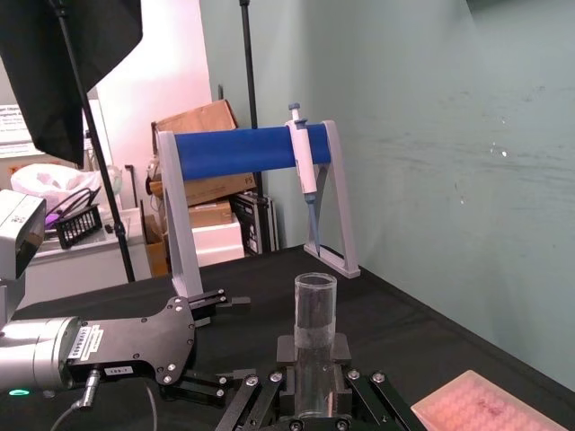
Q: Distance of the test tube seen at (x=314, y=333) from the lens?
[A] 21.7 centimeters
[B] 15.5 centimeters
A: [B] 15.5 centimeters
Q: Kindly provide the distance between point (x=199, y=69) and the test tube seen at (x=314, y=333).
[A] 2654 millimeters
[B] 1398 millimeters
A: [A] 2654 millimeters
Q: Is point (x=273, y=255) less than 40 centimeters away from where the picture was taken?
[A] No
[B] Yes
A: [A] No
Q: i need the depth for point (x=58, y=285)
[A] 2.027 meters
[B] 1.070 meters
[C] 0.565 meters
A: [B] 1.070 meters
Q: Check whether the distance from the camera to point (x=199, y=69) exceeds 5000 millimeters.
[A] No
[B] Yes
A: [A] No
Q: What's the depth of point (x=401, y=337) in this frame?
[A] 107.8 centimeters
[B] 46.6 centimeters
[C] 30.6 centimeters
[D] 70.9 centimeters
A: [B] 46.6 centimeters
